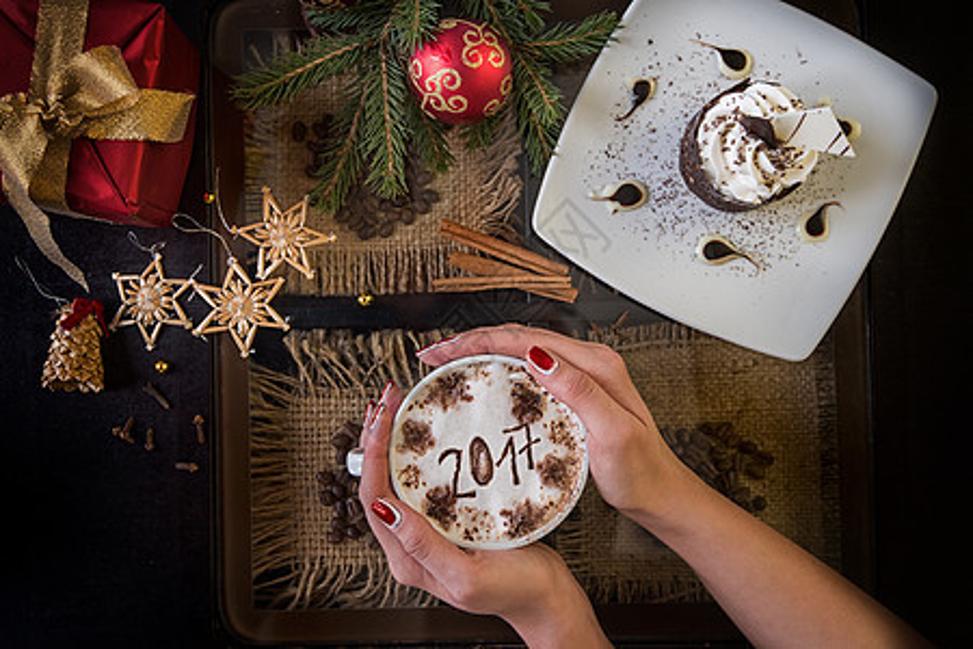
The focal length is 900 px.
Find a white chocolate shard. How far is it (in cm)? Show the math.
Location: (811, 130)
Edge pixels: (770, 120), (850, 143)
Apparent size = sqrt((850 - 770)**2 + (143 - 120)**2) = 83 px
Real size ~ 4.3 cm
Distance from the camera = focal length * real size / apparent size = 900 * 4.3 / 83 = 46.6 cm
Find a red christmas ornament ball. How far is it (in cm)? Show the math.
Location: (461, 72)
Edge pixels: (435, 117), (487, 24)
Apparent size = sqrt((487 - 435)**2 + (117 - 24)**2) = 107 px
Real size ~ 5.0 cm
Distance from the camera = focal length * real size / apparent size = 900 * 5.0 / 107 = 42.1 cm
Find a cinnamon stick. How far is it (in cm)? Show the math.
Location: (511, 282)
Edge pixels: (433, 282), (576, 288)
Apparent size = sqrt((576 - 433)**2 + (288 - 282)**2) = 143 px
Real size ~ 8.5 cm
Distance from the camera = focal length * real size / apparent size = 900 * 8.5 / 143 = 53.5 cm
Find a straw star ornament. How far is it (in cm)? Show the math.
Location: (282, 236)
Edge pixels: (234, 226), (331, 241)
Apparent size = sqrt((331 - 234)**2 + (241 - 226)**2) = 98 px
Real size ~ 5.7 cm
Distance from the camera = focal length * real size / apparent size = 900 * 5.7 / 98 = 52.3 cm
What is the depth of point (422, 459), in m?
0.474
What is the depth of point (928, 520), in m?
0.550
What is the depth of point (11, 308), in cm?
55.8
